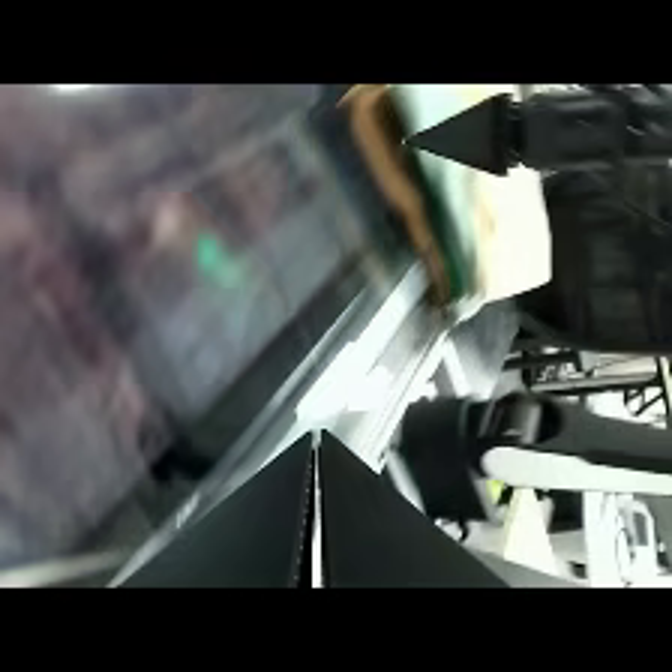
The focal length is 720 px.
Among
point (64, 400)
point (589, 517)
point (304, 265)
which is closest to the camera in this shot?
point (64, 400)

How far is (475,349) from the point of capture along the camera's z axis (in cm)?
108.6

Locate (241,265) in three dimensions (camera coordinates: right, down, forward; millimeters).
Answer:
(-63, -72, 634)

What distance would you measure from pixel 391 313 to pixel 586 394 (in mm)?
2743

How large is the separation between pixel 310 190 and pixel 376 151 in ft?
0.511

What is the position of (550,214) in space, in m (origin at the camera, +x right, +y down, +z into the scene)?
(0.566, -0.318, 1.719)

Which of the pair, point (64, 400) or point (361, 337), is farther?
point (361, 337)

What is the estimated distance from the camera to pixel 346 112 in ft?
2.738

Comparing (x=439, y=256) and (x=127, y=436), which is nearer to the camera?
(x=127, y=436)

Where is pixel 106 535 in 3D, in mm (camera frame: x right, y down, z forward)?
(-136, 124, 476)

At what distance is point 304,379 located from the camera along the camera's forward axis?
0.692m

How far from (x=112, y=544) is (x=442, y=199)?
0.598m

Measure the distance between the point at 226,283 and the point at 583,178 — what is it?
4.272 ft

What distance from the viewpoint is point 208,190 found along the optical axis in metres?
0.614

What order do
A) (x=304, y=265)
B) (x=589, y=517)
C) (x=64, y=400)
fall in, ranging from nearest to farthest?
(x=64, y=400), (x=304, y=265), (x=589, y=517)

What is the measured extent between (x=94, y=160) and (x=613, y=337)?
1.387m

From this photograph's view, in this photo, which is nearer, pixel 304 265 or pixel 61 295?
pixel 61 295

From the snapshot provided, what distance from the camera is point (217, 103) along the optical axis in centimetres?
64.4

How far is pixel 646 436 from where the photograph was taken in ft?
2.183

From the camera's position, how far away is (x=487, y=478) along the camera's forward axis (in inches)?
29.13

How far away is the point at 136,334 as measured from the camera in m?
0.519

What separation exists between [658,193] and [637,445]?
3.450ft

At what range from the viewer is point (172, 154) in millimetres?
581
